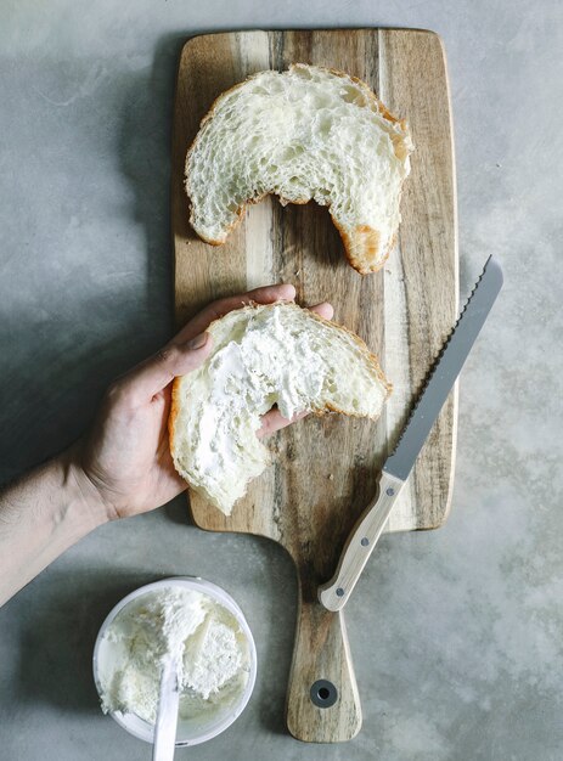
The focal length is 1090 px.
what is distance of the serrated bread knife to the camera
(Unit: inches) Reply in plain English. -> Along the camera's viewing axis, the serrated bread knife is 26.7 inches out.
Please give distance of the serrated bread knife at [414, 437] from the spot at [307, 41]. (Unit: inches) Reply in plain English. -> The actual distance between the serrated bread knife at [414, 437] and the spot at [307, 41] is close to 10.1 inches.
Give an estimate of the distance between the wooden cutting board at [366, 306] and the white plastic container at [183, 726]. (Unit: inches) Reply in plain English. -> The real-world distance between the wooden cutting board at [366, 306] and the white plastic container at [183, 726] is approximately 11.5 inches.
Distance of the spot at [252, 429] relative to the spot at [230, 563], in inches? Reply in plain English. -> From the spot at [230, 563] to the spot at [252, 429] it is 4.1 inches.
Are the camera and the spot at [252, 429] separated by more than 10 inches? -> Yep
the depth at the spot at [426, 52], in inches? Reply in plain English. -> The camera depth at the spot at [426, 52] is 26.7 inches.
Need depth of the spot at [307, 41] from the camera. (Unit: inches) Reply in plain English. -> In camera coordinates, the spot at [307, 41] has a depth of 27.0 inches.
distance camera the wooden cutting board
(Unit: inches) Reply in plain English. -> Looking through the camera, the wooden cutting board is about 27.2 inches away.
